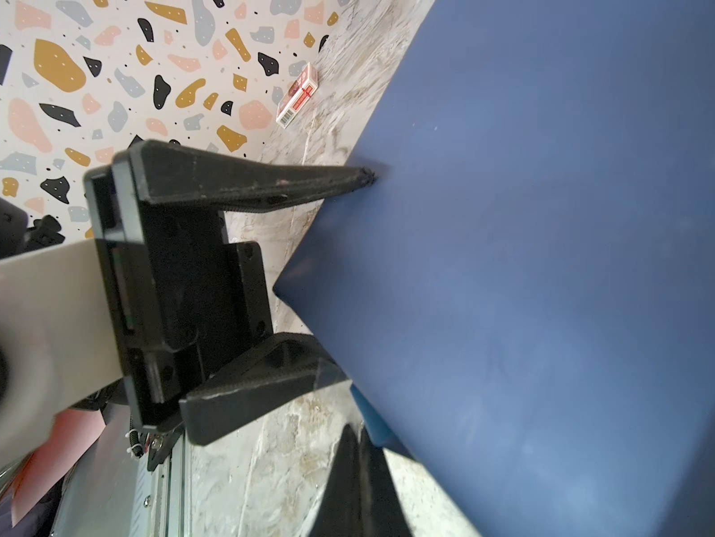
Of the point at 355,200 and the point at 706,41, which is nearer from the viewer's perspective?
the point at 706,41

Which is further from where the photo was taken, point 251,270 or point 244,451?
point 244,451

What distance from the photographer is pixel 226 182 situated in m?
0.106

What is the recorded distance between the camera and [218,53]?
0.542 metres

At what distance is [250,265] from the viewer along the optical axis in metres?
0.159

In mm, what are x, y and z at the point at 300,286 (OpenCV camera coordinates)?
(-24, 7, 124)

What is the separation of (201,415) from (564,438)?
4.42 inches

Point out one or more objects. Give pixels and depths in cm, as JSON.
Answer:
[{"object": "paper", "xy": [563, 278], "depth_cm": 4.8}, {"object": "red card pack", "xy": [299, 95], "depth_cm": 47.5}]

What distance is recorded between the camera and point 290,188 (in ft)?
0.354

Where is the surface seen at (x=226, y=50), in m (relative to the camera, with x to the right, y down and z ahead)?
(-0.239, -0.372, 0.546)

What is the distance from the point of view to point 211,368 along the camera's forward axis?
5.27 inches

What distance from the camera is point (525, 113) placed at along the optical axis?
73 mm

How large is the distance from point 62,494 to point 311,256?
0.964 meters

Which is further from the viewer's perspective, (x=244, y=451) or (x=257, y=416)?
(x=244, y=451)

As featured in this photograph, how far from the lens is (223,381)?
11.7 cm

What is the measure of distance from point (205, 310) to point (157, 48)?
1.939 ft

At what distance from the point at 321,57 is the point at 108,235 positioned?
0.529 meters

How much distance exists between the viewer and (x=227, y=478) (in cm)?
24.6
